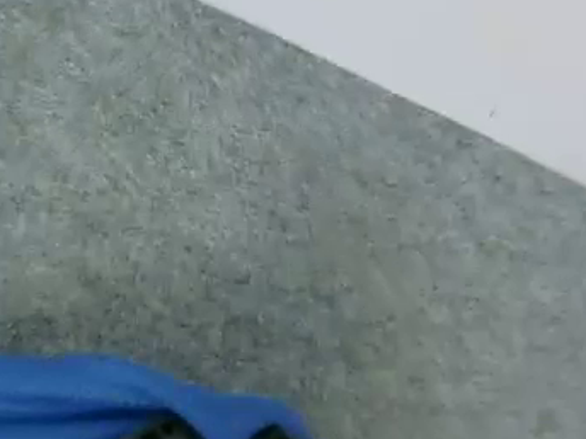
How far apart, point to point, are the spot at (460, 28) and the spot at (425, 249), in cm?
12.1 cm

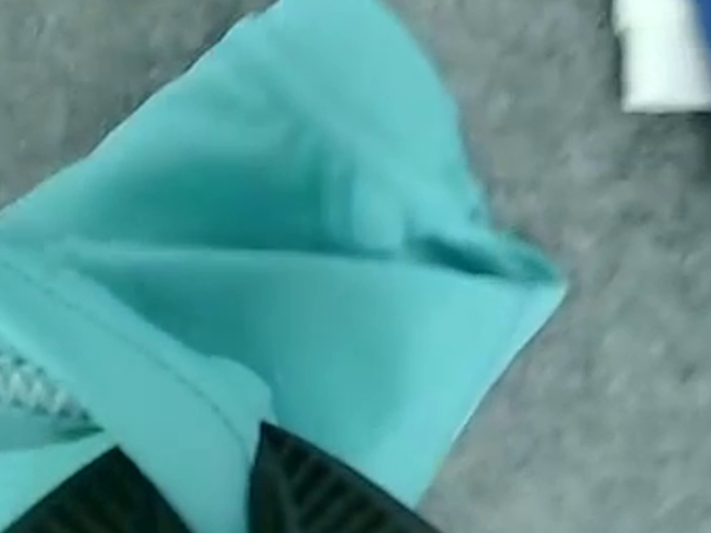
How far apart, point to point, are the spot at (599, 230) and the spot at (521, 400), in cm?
4.4 cm

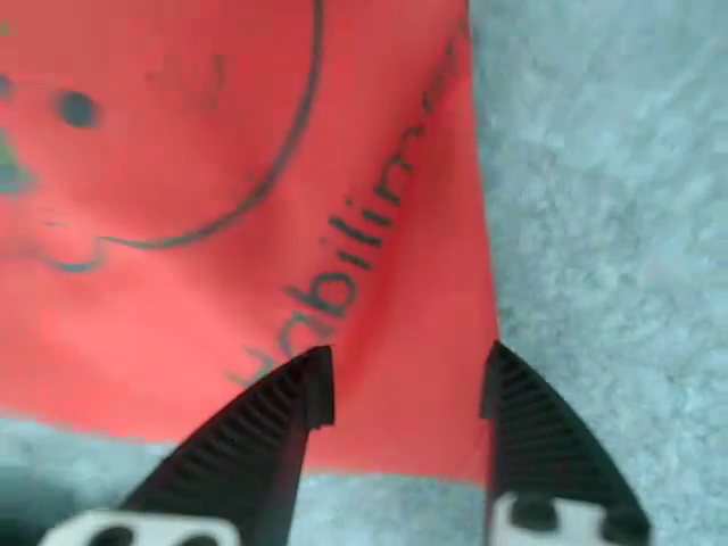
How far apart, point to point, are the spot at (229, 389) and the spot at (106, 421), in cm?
4.7 cm

